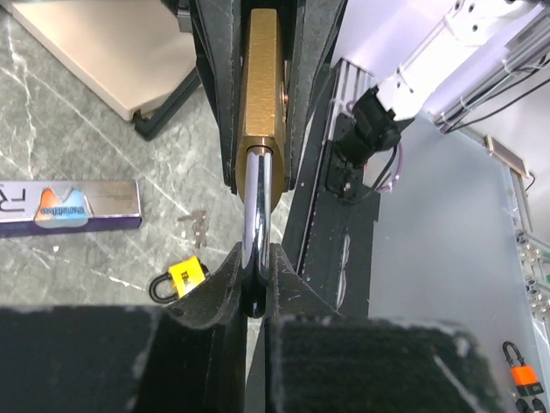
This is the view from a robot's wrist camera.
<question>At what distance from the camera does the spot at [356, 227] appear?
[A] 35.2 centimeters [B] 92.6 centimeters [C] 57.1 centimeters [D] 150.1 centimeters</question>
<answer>[C] 57.1 centimeters</answer>
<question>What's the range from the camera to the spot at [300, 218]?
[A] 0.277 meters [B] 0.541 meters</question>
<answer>[B] 0.541 meters</answer>
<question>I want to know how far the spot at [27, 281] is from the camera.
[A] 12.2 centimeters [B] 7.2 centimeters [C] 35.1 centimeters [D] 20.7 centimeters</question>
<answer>[C] 35.1 centimeters</answer>
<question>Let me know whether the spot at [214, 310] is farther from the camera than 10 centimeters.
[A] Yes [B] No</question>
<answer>[B] No</answer>
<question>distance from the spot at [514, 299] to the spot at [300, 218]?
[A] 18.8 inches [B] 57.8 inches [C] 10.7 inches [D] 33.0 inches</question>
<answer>[A] 18.8 inches</answer>
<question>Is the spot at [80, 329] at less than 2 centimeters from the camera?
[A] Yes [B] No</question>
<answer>[B] No</answer>
